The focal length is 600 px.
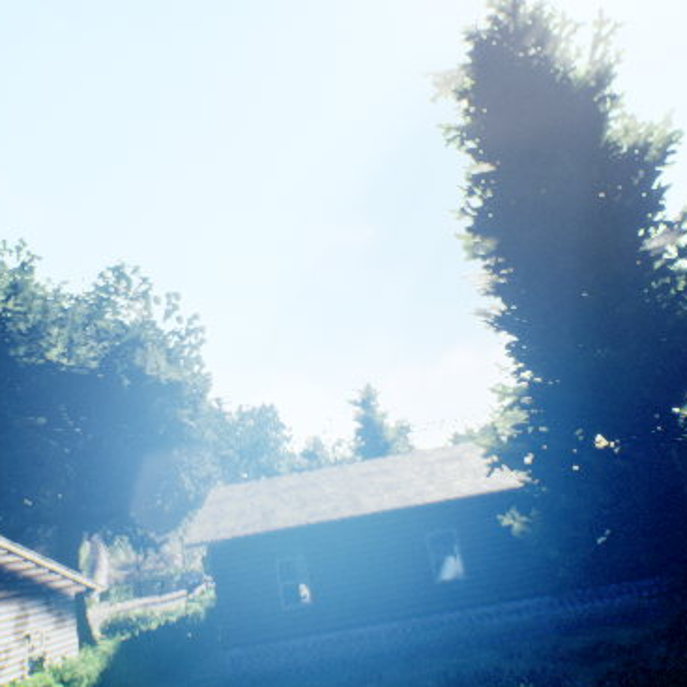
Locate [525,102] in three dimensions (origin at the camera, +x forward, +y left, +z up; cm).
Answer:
(1875, -526, 713)

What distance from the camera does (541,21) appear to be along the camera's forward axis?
2047 centimetres

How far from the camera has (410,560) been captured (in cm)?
1966

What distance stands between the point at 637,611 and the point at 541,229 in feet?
42.8

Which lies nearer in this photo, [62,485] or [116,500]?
[116,500]

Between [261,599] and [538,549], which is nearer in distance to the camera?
[538,549]

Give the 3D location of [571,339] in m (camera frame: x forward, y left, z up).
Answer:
(17.02, -6.06, 0.06)

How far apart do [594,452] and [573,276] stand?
4.97 metres

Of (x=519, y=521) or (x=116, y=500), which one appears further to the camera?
(x=116, y=500)

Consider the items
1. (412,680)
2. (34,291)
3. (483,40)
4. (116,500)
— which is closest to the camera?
(412,680)

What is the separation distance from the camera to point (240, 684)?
18424 mm

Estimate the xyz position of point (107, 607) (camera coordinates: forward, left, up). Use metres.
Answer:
(71.27, 29.70, -33.20)

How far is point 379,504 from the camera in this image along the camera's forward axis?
19406 millimetres

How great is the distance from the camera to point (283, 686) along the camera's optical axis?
17.6m

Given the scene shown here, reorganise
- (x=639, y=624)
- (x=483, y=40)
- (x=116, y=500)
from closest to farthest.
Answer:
(x=639, y=624) < (x=483, y=40) < (x=116, y=500)

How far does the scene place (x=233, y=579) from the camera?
19.3 meters

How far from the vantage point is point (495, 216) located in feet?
60.8

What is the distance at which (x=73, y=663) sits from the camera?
16.0 metres

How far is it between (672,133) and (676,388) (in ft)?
24.1

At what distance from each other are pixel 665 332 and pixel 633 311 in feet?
3.05

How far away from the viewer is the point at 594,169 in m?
17.0

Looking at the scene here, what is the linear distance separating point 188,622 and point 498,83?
23.6 m

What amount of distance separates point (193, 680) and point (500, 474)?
1284 cm
